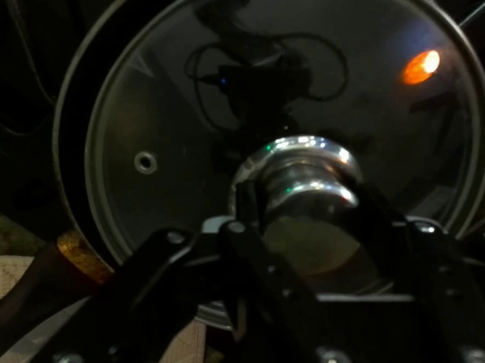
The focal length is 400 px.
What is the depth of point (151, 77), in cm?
17.2
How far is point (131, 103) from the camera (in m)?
0.176
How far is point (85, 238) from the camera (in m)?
0.200
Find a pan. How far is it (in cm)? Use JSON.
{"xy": [71, 133], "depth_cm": 17.9}
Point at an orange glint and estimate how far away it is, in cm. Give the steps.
Location: (421, 68)
Edges: (412, 57), (429, 78)
Size in the image = sqrt((429 - 412)^2 + (78 - 57)^2) = 27 px
True size ≈ 1.2 cm
Distance from the camera = focal length * true size / size in the image = 400 * 1.2 / 27 = 17.8 cm
